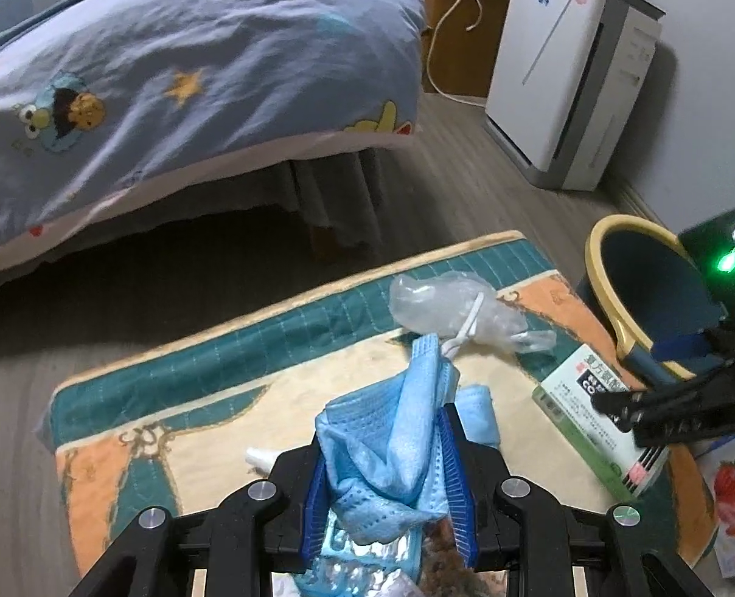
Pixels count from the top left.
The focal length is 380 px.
estimated 3D distance, the blue cartoon duvet at x=148, y=65 to point x=170, y=306 ... 16.1 inches
the crumpled blue face mask at x=385, y=442 z distance from camera ... 4.2 inches
depth excess of the white air purifier at x=567, y=90 over the blue cartoon duvet at x=148, y=65 ... 13.8 inches
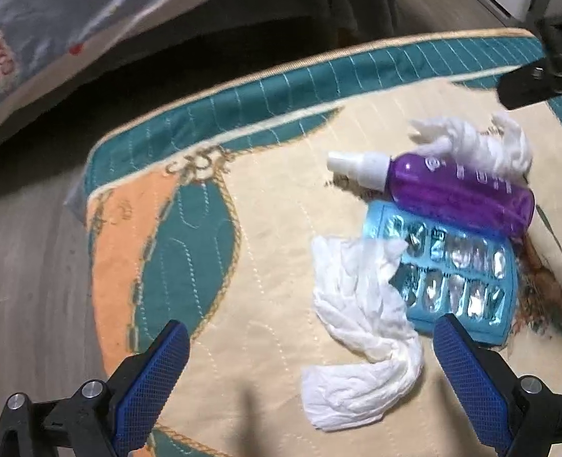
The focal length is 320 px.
estimated 3D distance, the patterned rug at x=221, y=449 to the blue blister pack at x=450, y=275 ... 6.1 inches
the patterned rug at x=221, y=449 z distance from camera ... 5.3 inches
